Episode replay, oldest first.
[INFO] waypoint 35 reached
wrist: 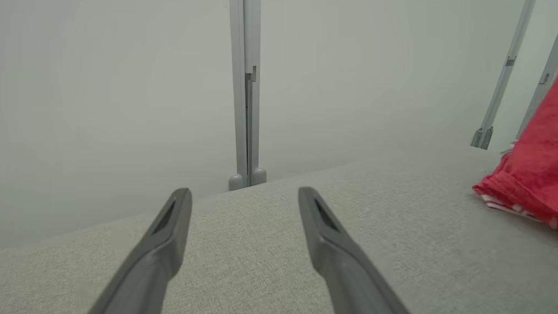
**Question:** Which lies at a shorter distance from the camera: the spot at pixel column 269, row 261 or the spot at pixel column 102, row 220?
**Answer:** the spot at pixel column 269, row 261

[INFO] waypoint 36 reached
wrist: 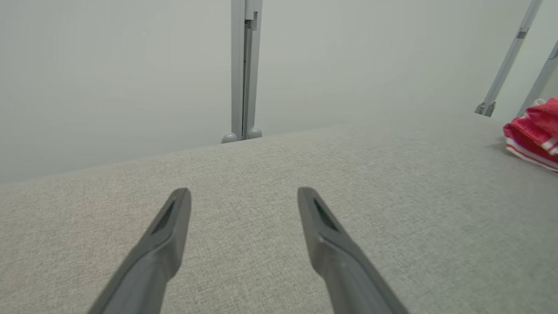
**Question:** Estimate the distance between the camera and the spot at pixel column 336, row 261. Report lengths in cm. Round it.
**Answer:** around 7 cm

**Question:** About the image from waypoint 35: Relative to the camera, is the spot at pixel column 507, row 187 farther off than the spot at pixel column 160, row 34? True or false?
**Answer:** false

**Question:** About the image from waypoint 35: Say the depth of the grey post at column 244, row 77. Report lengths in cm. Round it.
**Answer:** around 65 cm

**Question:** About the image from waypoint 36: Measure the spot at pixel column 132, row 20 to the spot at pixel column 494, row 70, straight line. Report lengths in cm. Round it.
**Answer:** around 128 cm

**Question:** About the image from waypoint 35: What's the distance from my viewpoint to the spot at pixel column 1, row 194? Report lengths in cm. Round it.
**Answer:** around 47 cm

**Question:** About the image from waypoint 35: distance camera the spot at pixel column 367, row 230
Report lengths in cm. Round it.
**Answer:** around 31 cm

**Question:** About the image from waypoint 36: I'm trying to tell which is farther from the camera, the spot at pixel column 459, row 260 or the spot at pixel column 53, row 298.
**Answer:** the spot at pixel column 459, row 260

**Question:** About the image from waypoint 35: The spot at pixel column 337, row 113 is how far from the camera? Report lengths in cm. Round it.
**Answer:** around 83 cm

